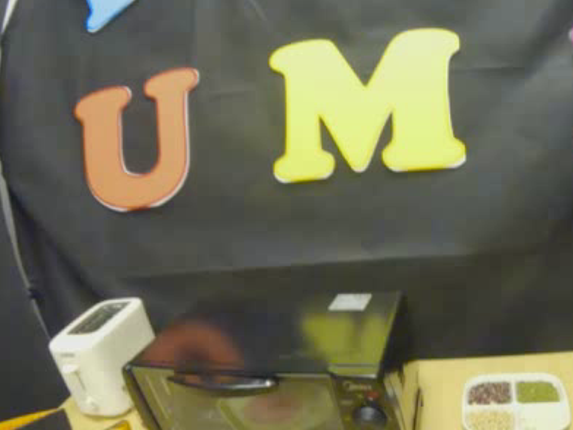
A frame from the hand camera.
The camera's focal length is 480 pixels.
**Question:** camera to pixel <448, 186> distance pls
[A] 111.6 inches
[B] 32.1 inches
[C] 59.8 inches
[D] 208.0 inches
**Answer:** [B]

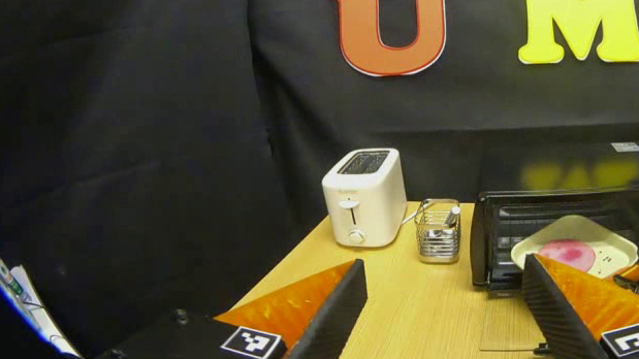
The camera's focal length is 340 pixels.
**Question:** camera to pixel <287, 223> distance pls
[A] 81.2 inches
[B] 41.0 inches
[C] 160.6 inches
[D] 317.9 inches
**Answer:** [B]

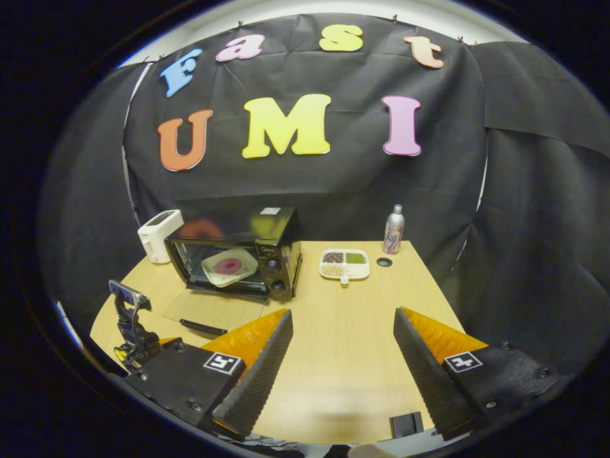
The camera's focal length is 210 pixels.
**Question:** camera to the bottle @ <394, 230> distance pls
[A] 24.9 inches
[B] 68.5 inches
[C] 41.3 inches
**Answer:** [A]

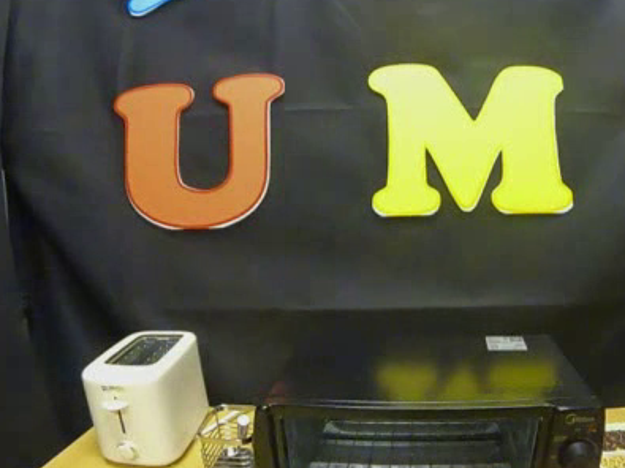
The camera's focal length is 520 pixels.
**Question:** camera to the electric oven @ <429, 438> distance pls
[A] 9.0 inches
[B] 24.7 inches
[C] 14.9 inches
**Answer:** [B]

